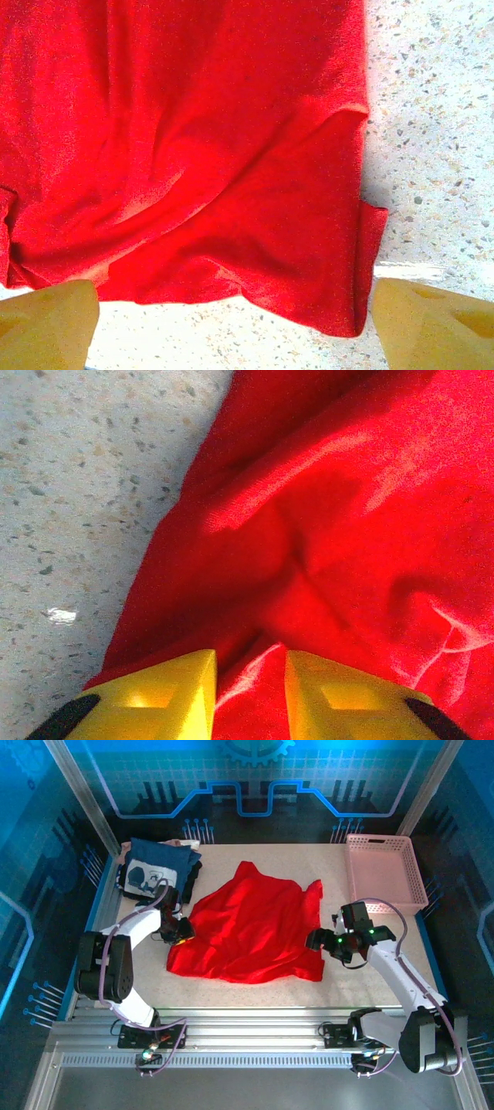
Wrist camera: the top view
In tool coordinates, the vertical delta from the gripper's pointing axis to the hem located at (311, 295) is 7 cm down.
Measured along the approach axis, the fingertips are short of the hem located at (311, 295) by 7 cm.
